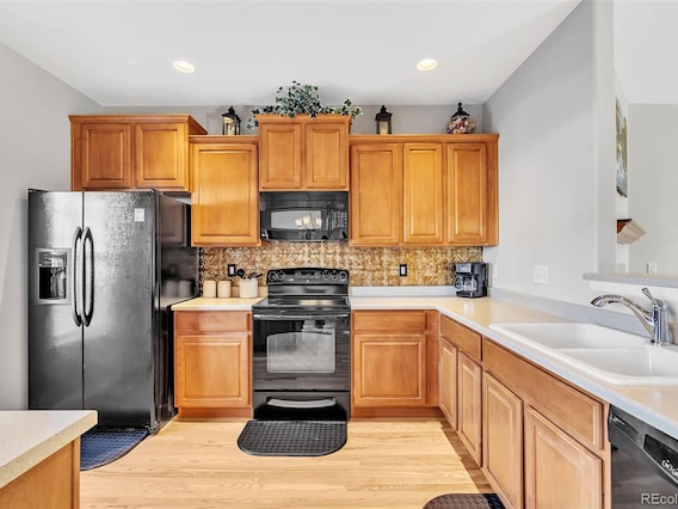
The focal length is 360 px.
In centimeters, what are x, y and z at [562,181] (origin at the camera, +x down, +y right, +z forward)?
(-43, 132, 215)

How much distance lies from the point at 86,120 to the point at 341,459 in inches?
126

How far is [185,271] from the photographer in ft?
9.94

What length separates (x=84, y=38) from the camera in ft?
7.39

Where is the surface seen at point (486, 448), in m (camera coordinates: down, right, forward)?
(1.00, 0.76, 1.87)

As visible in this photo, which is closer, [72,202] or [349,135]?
[72,202]

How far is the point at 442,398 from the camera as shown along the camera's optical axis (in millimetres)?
2601

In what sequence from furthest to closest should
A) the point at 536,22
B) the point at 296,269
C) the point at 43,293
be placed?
the point at 296,269
the point at 43,293
the point at 536,22

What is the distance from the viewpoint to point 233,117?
10.3ft

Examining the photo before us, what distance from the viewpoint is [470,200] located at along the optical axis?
3050mm

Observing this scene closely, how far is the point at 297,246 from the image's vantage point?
3.30 meters

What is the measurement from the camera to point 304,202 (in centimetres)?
302

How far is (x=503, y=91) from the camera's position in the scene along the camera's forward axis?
2881 millimetres

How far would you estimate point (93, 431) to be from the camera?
2.55m

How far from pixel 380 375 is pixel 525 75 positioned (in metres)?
2.38

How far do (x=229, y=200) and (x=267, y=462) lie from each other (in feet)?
6.45

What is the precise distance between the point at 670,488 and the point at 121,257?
2.87 m

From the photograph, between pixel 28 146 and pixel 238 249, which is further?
pixel 238 249

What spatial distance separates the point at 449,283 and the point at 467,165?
1.05m

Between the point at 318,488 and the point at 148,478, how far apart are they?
98cm

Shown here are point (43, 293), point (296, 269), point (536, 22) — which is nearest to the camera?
point (536, 22)

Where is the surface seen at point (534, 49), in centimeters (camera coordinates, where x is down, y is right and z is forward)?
(-134, 128, 239)
